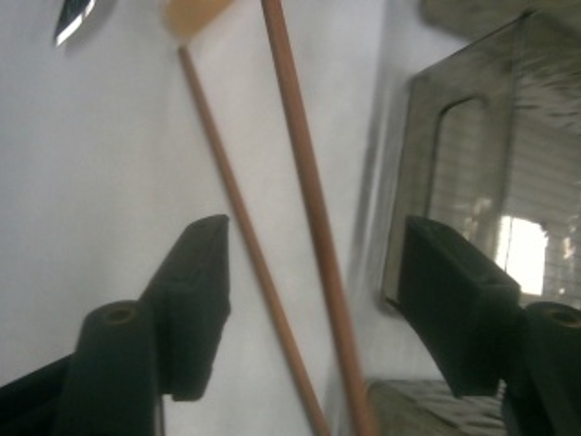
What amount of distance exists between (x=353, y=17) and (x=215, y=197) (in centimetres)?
13.3

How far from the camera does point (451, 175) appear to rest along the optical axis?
0.650 ft

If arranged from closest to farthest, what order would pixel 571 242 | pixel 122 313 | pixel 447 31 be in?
1. pixel 122 313
2. pixel 447 31
3. pixel 571 242

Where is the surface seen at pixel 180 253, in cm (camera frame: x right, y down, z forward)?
(-2.2, 0.7, 7.9)

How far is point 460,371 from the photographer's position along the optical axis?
7.4 cm

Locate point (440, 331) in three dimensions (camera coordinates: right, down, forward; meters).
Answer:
(0.031, 0.023, 0.082)

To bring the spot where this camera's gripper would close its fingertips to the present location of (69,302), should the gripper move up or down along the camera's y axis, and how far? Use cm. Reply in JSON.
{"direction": "down", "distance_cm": 2.9}

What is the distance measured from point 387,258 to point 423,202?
0.04 meters

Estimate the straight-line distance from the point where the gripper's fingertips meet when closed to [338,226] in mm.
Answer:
115

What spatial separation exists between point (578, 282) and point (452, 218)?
0.605ft

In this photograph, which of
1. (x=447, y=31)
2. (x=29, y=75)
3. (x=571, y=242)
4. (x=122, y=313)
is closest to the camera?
(x=122, y=313)

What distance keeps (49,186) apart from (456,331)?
0.17 metres

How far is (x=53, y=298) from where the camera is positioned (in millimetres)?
170

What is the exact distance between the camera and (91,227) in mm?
176

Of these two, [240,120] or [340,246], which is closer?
[240,120]

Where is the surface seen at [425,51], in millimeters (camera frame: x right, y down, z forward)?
(85, -104, 250)

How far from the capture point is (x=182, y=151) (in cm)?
19.2

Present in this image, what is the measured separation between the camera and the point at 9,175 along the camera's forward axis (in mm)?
163

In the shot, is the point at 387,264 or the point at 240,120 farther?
the point at 387,264

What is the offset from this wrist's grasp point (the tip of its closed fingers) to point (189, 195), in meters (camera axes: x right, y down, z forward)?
(-0.055, -0.020, 0.081)

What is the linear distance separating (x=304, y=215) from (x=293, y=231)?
11mm

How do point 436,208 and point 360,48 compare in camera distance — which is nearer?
point 436,208

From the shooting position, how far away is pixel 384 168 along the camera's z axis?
0.778ft

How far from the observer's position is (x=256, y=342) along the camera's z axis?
0.677 ft

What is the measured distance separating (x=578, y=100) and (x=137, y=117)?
0.858 ft

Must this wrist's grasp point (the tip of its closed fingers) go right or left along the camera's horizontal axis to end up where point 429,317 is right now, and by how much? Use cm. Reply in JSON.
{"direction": "right", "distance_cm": 2.5}

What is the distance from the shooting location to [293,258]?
0.703 ft
